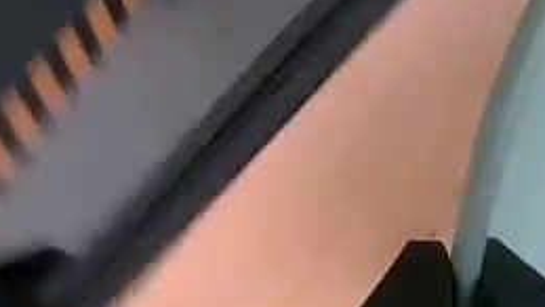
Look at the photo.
Prompt: Say the depth of the surface at (x=356, y=198). Report lengths in centimetres.
Response: 20.3 centimetres

Prompt: Camera-to-surface at (x=331, y=247) range in centimetres?
Response: 20.5 centimetres

Prompt: Tell me the distance from the viewpoint to the surface at (x=158, y=137). Report lengths in centimetres.
Response: 21.0 centimetres

Prompt: Camera distance of the surface at (x=179, y=7) in centimetres?
Response: 20.8 centimetres

Prompt: Give me the range from the camera to the surface at (x=381, y=72). Report lengths in centimetres.
Response: 20.0 centimetres

Prompt: Taking depth into account, what's the distance between the surface at (x=331, y=247) and the surface at (x=356, y=198) in centimetres?
Response: 1.6 centimetres

Prompt: In three-dimensional space, how far apart are the surface at (x=295, y=91) and the surface at (x=381, y=72) in centimetres?
Response: 2.6 centimetres

